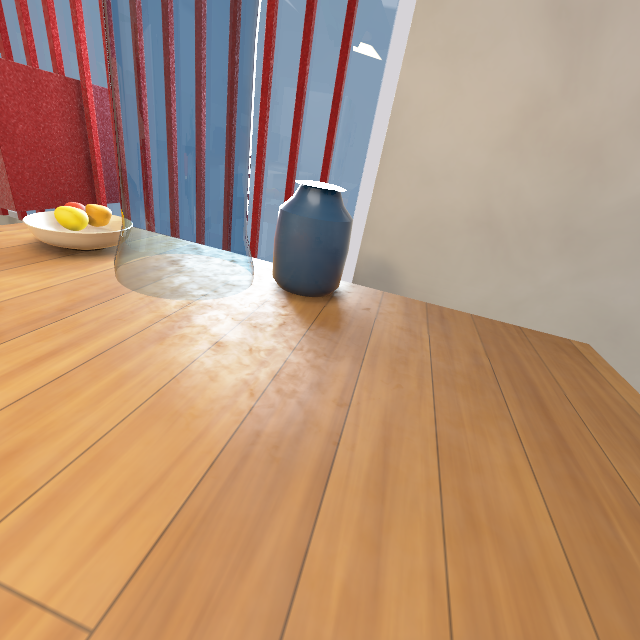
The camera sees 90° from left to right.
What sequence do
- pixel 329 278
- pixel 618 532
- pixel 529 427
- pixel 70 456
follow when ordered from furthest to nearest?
pixel 329 278 > pixel 529 427 > pixel 618 532 > pixel 70 456

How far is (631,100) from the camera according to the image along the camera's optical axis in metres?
0.952

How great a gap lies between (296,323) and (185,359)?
0.816 ft

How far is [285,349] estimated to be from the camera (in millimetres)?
596

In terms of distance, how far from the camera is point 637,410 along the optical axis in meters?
0.616

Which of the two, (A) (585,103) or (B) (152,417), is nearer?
(B) (152,417)

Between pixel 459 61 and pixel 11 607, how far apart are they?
1.464 meters

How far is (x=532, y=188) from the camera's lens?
3.614 feet

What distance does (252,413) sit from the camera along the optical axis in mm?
440

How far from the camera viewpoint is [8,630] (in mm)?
222

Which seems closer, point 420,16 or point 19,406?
point 19,406

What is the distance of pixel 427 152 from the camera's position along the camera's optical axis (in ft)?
3.747

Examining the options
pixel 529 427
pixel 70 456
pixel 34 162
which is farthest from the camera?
pixel 34 162

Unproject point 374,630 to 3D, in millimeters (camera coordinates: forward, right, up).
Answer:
(256, 44, -249)

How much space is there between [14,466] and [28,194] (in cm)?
142.5

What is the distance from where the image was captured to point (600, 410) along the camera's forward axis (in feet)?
1.949

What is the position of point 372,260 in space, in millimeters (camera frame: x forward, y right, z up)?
(1348, 222, 251)

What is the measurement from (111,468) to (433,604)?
337 mm

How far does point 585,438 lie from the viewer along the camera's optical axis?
51.4cm

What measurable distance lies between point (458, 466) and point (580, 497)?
15.5 centimetres

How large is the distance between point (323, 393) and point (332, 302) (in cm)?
36.6

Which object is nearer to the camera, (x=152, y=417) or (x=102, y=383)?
(x=152, y=417)

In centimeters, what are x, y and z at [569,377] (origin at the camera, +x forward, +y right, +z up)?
(68.7, 53.7, -12.4)
